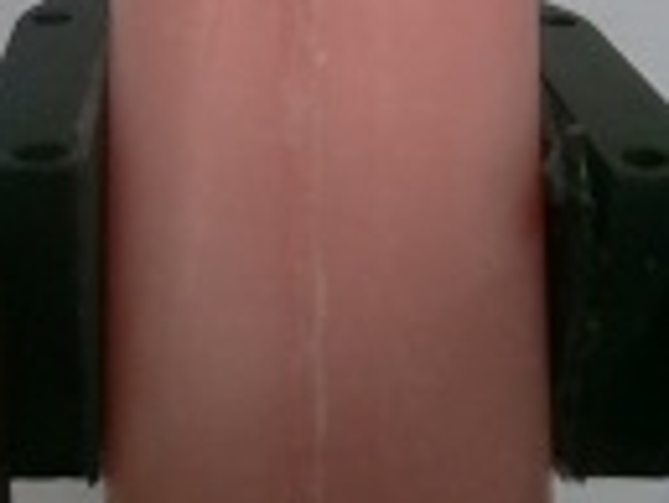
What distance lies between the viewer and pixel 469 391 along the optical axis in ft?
0.258

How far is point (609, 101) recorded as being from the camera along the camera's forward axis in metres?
0.088

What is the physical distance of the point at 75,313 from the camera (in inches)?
3.15

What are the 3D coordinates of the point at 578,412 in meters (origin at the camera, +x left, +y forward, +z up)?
(-0.017, 0.086, -0.011)

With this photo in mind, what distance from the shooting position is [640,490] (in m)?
0.176

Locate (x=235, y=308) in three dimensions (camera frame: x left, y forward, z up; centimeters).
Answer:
(0.7, 7.7, -0.4)

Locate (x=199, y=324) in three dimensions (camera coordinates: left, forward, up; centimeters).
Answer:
(0.9, 7.8, -0.5)

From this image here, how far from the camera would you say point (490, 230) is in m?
0.080

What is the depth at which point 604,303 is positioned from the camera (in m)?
0.082

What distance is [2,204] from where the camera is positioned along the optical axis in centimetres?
7.7

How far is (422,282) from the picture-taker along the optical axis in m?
0.078

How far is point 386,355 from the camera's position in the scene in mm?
77
